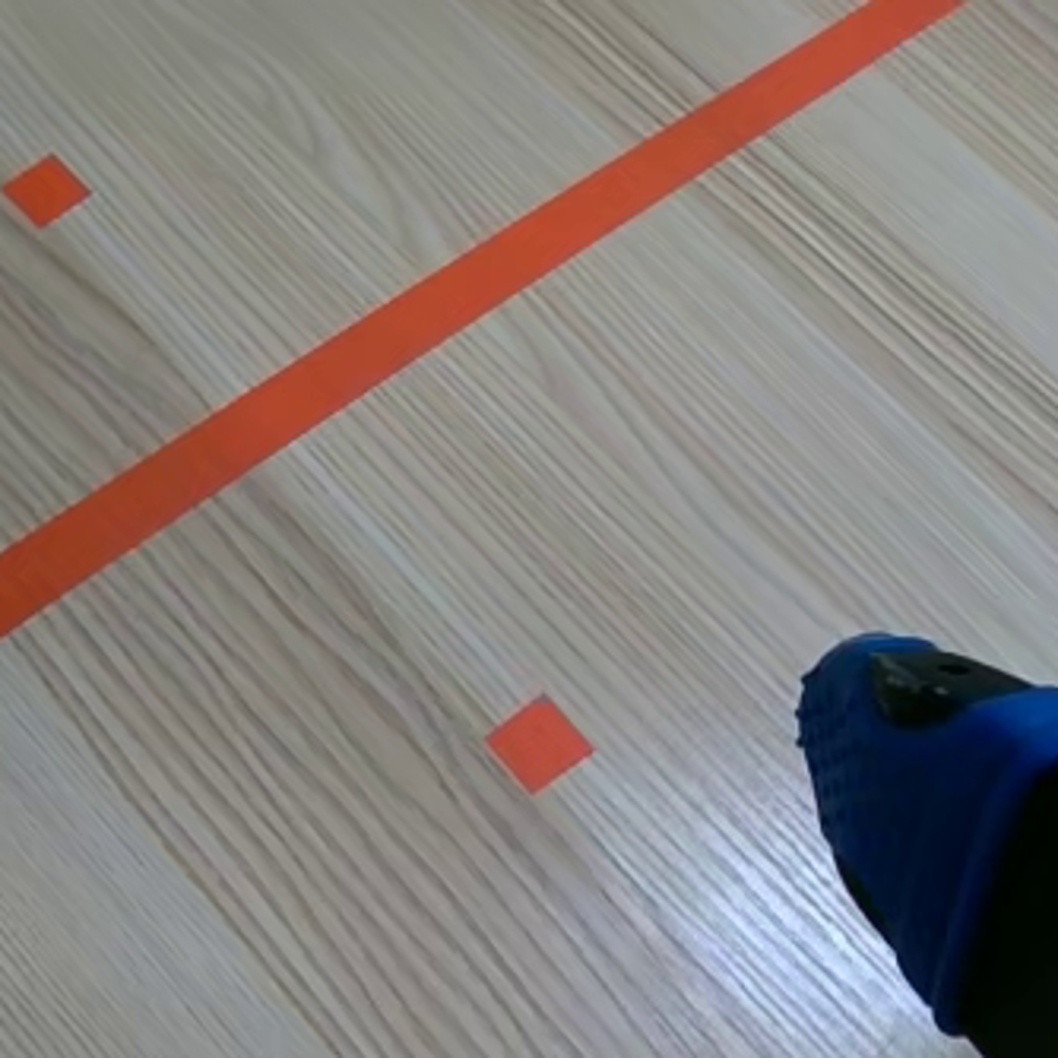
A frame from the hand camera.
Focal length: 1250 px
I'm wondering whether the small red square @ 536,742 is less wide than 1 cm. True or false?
false
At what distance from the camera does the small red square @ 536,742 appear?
around 31 cm
